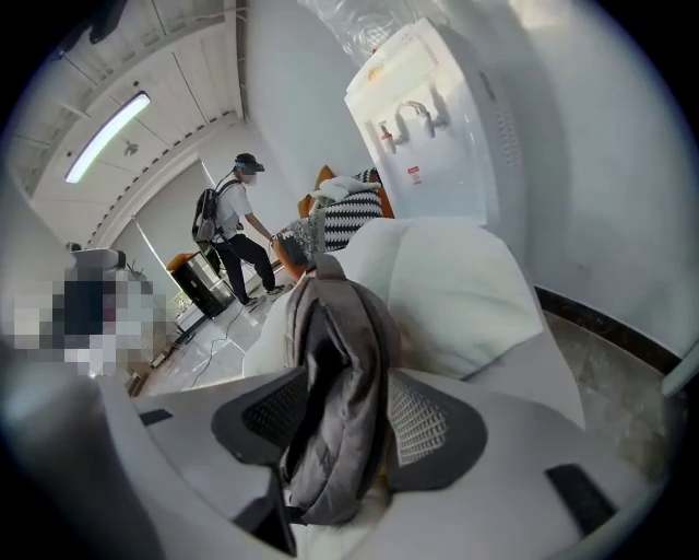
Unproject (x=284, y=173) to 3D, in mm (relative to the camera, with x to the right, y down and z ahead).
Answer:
(-984, -1690, 2131)

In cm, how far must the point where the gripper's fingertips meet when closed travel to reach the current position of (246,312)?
230.7

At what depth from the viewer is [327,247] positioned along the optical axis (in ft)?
2.268

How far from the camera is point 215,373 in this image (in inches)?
49.76

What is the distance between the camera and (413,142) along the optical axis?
0.277m

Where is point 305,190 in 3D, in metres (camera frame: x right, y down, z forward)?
(-0.554, -1.178, 1.870)

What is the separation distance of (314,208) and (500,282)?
95.5 cm

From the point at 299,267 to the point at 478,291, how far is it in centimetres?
66.6

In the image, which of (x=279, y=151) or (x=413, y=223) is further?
(x=279, y=151)

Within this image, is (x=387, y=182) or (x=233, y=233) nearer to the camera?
(x=387, y=182)

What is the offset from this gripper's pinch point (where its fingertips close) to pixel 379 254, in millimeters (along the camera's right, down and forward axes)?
(64, -112, 205)

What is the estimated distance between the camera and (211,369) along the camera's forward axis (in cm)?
134.0

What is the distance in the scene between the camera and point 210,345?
5.586 feet

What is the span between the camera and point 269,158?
7.116ft

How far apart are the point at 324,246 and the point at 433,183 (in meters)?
0.479

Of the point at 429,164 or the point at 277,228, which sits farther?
the point at 277,228

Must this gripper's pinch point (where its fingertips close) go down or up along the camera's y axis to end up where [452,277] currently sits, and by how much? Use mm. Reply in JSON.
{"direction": "up", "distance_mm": 62}

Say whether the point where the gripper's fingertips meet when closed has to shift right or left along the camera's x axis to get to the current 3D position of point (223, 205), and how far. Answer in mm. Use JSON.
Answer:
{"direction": "left", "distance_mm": 1146}

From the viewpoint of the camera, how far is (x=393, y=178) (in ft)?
1.236

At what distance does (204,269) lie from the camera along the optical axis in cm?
227.8

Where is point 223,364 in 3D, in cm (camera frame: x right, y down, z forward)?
(-126.6, 79.9, 132.7)

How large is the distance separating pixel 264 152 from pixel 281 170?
0.523 meters

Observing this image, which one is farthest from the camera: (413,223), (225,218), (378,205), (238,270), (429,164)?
(238,270)

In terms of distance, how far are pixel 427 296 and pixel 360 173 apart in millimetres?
913

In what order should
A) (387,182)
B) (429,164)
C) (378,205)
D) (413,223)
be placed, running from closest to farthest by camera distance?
(413,223)
(429,164)
(387,182)
(378,205)

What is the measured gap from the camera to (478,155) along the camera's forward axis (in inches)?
7.26

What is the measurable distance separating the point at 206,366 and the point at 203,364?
122mm
